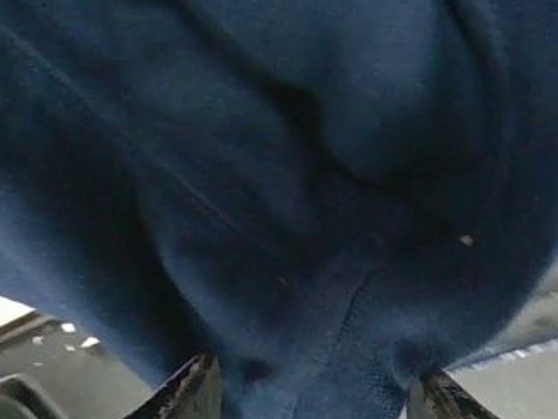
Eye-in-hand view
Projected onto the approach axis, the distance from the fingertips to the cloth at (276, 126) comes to 3.6 cm.
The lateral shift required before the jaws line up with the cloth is 0.8 cm to the left.
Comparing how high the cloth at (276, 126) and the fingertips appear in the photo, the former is higher.
